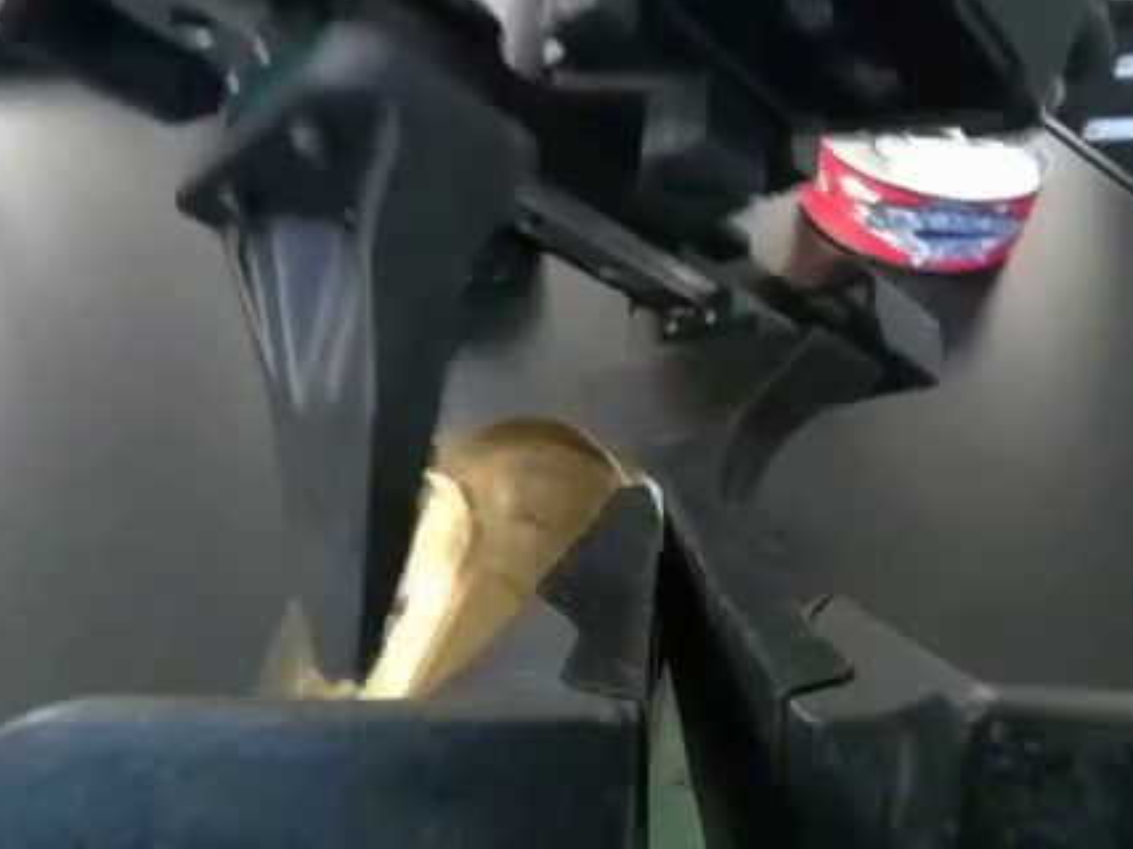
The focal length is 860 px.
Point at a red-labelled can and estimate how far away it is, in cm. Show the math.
Location: (916, 200)
Opposite edges: (802, 204), (1033, 204)
Size in the image = 1033 - 802 = 231 px
Physical size ≈ 8.0 cm
Distance = focal length × physical size / size in the image = 860 × 8.0 / 231 = 29.8 cm
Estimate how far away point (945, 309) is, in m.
0.30
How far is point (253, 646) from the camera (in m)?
0.19
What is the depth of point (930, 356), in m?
0.18
